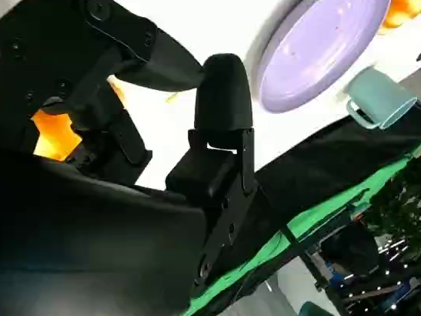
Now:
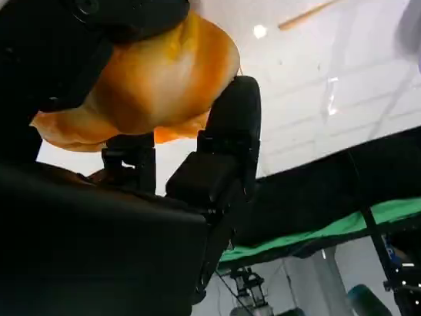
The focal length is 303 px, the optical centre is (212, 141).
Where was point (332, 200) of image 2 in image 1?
[254, 228]
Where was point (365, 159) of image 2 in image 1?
[270, 186]
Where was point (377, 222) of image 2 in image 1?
[296, 236]
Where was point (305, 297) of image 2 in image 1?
out of view
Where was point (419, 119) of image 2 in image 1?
[289, 141]
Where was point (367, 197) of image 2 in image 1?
[282, 216]
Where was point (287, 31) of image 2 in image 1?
[168, 101]
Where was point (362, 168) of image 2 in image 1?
[269, 193]
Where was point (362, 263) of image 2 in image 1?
[302, 283]
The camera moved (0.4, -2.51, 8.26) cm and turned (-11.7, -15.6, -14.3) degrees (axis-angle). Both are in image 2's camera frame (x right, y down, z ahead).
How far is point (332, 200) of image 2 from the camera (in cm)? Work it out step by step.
In image 1: (254, 228)
Lens distortion: small
Without the rotation = (254, 228) rotated by (11.7, 15.6, 14.3) degrees = (323, 186)
Parallax in y = 186 − 200 = -14 px
Pixels from centre = 186 − 141 = 45 px
Depth = (focal length × move down − pixels from centre × move ahead) / parallax = (303 × (-2.51) − 45 × 8.26) / (-14) = (-760.53 − 371.7) / (-14) = -1132.23 / (-14) = 80.9 cm
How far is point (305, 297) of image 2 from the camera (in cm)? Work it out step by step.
In image 1: out of view, so can't triangulate
Depth by eye ≈ 163.7 cm
